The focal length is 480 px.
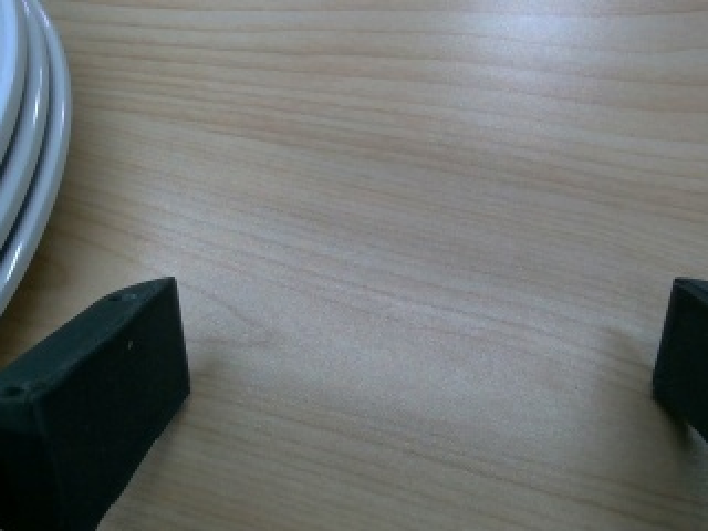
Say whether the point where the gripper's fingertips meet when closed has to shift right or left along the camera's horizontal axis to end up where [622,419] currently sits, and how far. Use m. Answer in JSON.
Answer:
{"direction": "right", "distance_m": 0.037}

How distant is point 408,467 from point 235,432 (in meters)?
0.03

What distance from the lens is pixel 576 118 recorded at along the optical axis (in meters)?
0.12

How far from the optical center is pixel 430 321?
10.1 centimetres

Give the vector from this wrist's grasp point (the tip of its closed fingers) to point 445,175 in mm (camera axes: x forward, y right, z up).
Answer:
(6, 8, 28)

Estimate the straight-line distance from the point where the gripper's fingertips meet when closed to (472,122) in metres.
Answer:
0.05

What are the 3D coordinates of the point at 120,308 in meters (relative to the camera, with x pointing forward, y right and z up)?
(0.071, -0.034, -0.006)

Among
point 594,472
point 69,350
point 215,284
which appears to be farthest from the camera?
point 215,284

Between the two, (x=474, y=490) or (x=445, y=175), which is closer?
(x=474, y=490)

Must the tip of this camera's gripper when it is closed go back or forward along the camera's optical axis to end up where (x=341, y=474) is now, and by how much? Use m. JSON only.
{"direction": "back", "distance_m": 0.023}

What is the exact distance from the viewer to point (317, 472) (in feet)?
0.29

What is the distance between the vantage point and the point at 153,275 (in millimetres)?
110

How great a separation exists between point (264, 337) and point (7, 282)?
0.155ft

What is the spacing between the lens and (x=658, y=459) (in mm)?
86

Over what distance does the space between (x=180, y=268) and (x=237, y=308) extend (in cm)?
1.7

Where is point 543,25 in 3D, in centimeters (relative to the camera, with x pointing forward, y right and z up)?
(14.0, 5.7, 7.2)

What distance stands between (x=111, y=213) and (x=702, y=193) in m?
0.14

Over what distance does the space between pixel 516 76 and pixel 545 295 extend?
6.6 centimetres

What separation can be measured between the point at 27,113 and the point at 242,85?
0.05 m

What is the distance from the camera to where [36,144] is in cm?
9.9

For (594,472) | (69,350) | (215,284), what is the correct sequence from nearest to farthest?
1. (69,350)
2. (594,472)
3. (215,284)

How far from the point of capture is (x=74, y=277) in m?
0.11

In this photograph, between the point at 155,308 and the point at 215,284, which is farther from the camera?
the point at 215,284

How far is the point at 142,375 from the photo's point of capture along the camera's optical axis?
0.07 m

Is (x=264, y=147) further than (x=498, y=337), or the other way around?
(x=264, y=147)

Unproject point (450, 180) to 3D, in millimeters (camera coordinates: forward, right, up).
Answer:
(117, 24, 21)

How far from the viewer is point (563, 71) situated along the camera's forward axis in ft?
0.43
